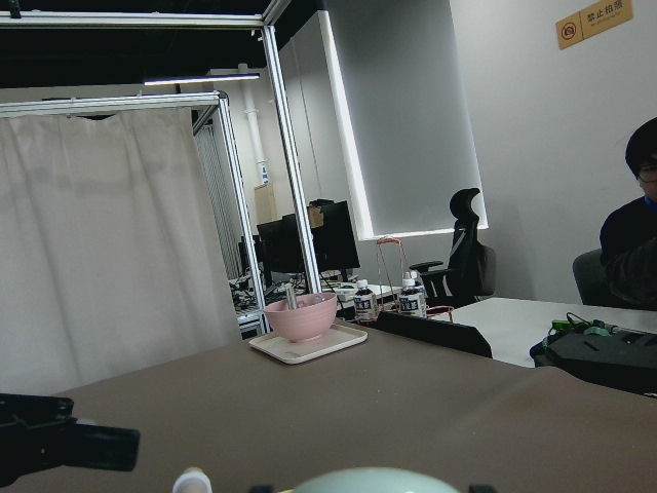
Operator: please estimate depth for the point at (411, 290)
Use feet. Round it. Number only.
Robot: 4
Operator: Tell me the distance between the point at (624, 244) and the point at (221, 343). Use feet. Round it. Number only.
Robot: 5
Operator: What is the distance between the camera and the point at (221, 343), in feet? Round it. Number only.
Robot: 6
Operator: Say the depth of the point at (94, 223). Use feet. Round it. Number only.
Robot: 6
